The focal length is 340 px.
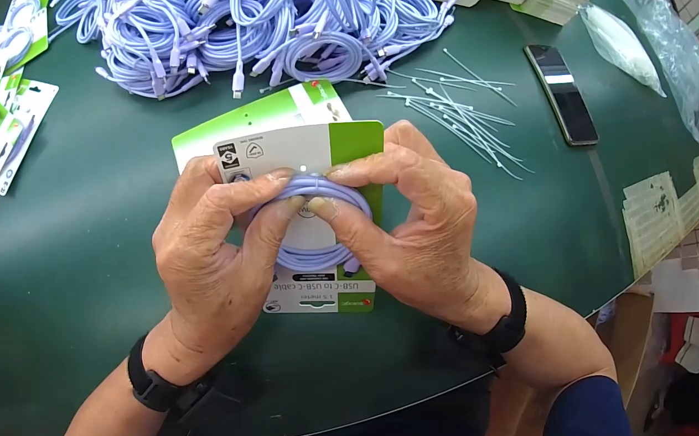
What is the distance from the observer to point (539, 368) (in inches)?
10.16

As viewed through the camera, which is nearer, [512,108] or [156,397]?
[156,397]

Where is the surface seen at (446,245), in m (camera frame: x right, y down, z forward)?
(0.058, 0.016, 0.197)

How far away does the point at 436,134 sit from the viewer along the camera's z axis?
1.222 ft

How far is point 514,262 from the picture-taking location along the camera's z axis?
13.58 inches

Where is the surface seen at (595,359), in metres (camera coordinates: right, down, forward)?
(0.263, 0.135, 0.258)

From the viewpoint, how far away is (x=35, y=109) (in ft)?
1.027

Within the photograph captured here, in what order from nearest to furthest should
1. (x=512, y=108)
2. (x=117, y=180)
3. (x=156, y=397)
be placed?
(x=156, y=397) < (x=117, y=180) < (x=512, y=108)

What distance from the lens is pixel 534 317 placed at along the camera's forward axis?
0.851ft

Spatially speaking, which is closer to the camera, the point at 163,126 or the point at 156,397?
the point at 156,397

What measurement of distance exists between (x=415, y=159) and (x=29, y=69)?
0.606m

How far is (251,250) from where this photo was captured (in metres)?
0.199

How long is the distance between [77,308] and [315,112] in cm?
34.1

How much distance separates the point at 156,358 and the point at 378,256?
17.3 centimetres

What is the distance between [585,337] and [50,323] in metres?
0.584

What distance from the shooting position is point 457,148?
1.208ft

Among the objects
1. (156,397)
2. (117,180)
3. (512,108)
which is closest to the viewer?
(156,397)

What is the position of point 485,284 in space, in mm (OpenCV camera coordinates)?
(104, 48, 240)

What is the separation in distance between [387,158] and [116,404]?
26.9 centimetres

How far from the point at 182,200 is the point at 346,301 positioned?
168 mm

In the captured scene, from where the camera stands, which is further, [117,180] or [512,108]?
[512,108]

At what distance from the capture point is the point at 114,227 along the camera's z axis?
307 millimetres

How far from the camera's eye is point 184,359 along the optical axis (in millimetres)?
202
